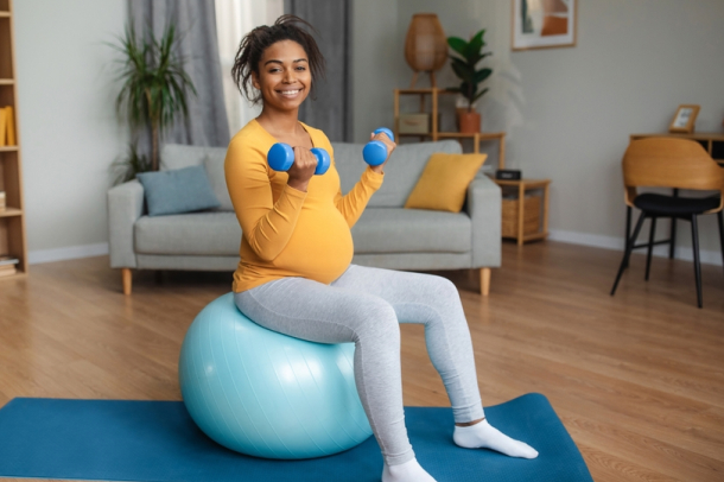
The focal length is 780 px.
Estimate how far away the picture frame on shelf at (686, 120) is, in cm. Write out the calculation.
Opposite edges: (669, 132), (699, 106)
Actual size ≈ 23.3 cm
Apparent size = sqrt((699 - 669)^2 + (132 - 106)^2) = 40 px
Depth = focal length * actual size / apparent size = 780 * 23.3 / 40 = 454.4 cm
